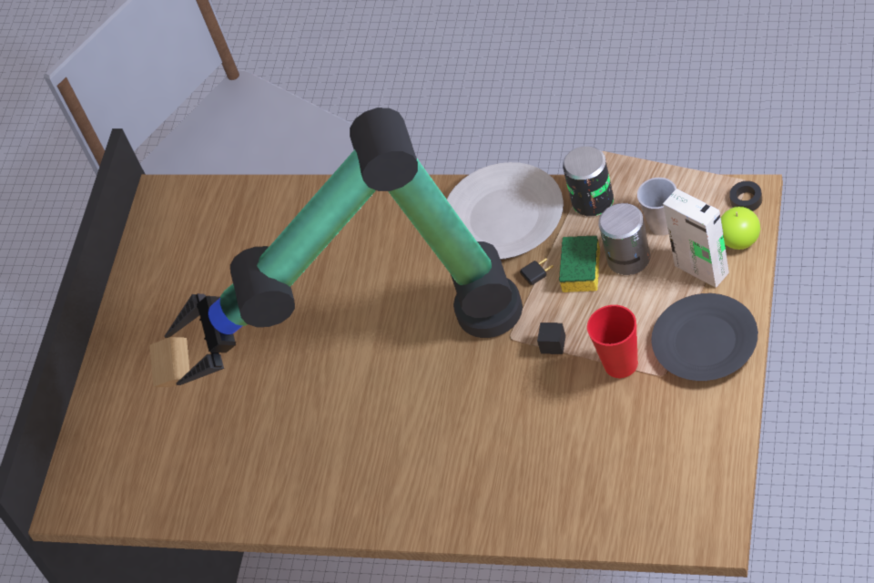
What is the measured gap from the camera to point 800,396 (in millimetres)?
4314

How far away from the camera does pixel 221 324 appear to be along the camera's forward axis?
3223 mm

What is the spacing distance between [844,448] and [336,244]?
1250 millimetres

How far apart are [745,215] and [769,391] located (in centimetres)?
102.7

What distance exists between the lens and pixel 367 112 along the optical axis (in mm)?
3086

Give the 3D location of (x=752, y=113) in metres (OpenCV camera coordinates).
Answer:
(0.740, -0.418, 4.797)

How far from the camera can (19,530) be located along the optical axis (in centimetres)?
336.4

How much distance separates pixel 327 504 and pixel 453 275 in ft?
1.388

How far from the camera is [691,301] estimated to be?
336.8 centimetres

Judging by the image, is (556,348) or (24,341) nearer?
(556,348)

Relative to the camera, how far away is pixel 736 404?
3.254m

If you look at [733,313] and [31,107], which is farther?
[31,107]

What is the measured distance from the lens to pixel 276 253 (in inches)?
123.41

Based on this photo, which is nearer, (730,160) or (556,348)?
(556,348)

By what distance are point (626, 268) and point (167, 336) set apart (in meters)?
0.771

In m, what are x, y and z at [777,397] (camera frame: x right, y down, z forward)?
(0.719, 0.224, 4.325)

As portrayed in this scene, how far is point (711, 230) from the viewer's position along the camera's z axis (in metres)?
3.283
